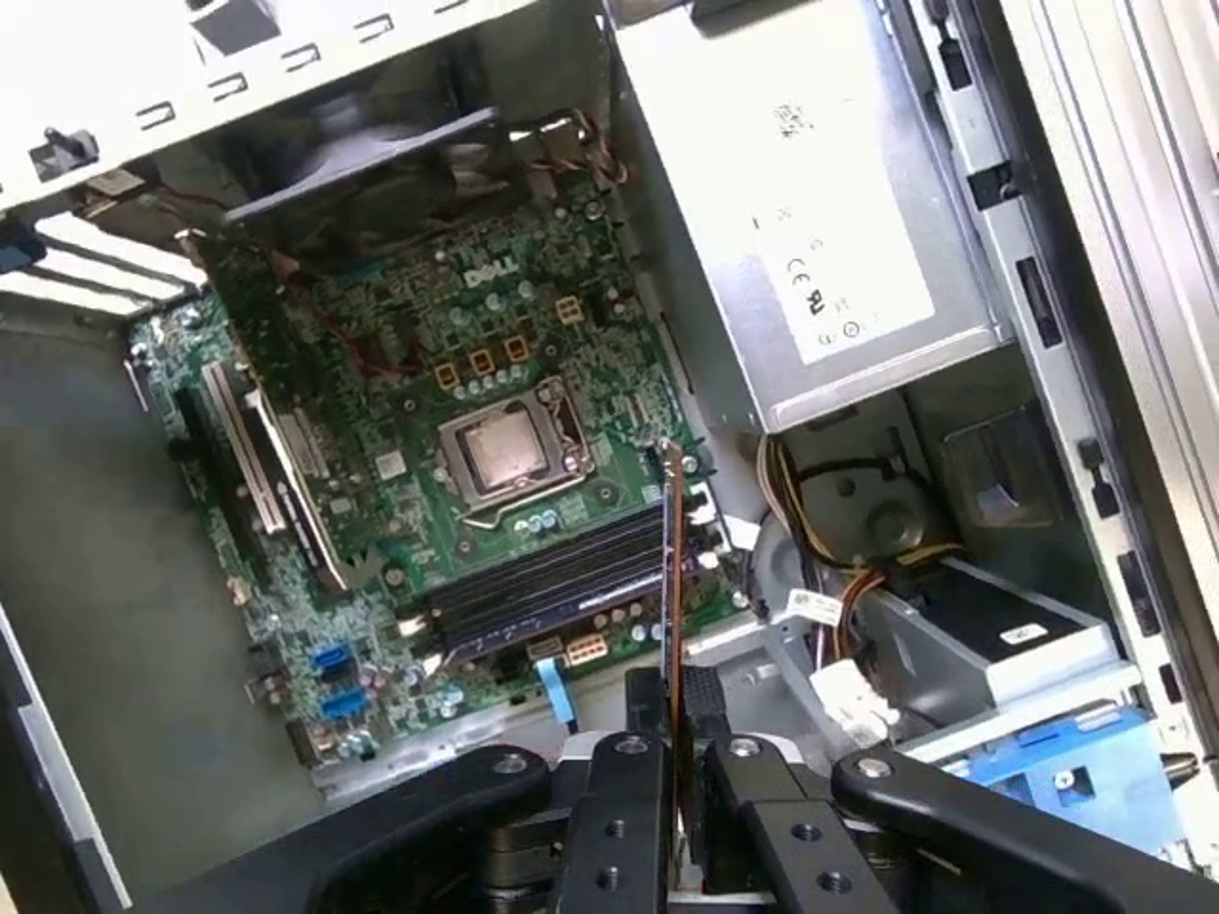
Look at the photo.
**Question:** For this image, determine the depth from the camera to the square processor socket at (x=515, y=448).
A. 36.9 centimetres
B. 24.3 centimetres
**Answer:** A

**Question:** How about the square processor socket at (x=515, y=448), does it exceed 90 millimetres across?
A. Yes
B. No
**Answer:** B

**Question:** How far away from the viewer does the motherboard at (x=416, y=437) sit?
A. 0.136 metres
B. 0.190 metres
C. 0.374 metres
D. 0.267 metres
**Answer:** C

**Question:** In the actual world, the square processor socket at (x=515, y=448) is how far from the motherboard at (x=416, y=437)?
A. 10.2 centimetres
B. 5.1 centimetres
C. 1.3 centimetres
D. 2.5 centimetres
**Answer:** B

